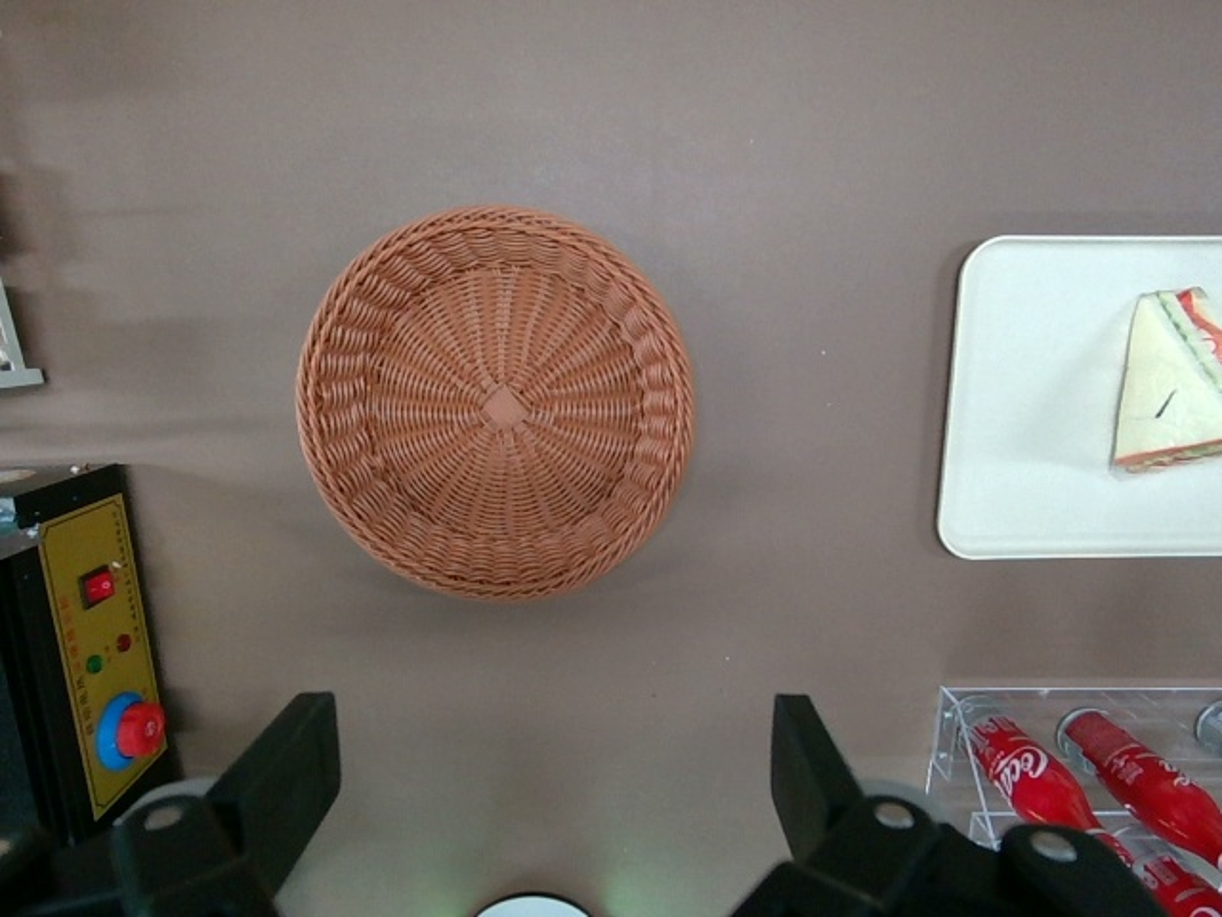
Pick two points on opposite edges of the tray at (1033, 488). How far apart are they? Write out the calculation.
True size ≈ 26.7 cm
Opposite edges: (1079, 237), (1079, 556)
Size in the image = 556 - 237 = 319 px
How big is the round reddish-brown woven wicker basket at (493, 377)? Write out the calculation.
True size ≈ 29.1 cm
Opposite edges: (296, 403), (692, 403)
Size in the image = 692 - 296 = 396 px
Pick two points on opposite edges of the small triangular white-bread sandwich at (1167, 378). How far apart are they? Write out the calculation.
True size ≈ 14.0 cm
Opposite edges: (1167, 291), (1167, 465)
Size in the image = 465 - 291 = 174 px
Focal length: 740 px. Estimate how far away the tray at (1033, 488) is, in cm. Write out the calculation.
Distance = focal length · true size / size in the image = 740 · 26.7 / 319 = 61.9 cm
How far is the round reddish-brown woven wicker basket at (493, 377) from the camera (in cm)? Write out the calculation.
Distance = focal length · true size / size in the image = 740 · 29.1 / 396 = 54.4 cm
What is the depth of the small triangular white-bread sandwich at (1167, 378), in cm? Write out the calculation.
Distance = focal length · true size / size in the image = 740 · 14.0 / 174 = 59.5 cm
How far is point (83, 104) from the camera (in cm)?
54.5
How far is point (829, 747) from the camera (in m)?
0.12
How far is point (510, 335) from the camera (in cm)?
57.5
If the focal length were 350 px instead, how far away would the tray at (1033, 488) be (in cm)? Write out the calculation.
Distance = focal length · true size / size in the image = 350 · 26.7 / 319 = 29.3 cm
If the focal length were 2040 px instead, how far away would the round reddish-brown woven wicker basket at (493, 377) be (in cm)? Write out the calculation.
Distance = focal length · true size / size in the image = 2040 · 29.1 / 396 = 149.9 cm
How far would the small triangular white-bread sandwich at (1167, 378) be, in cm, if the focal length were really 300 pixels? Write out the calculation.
Distance = focal length · true size / size in the image = 300 · 14.0 / 174 = 24.1 cm
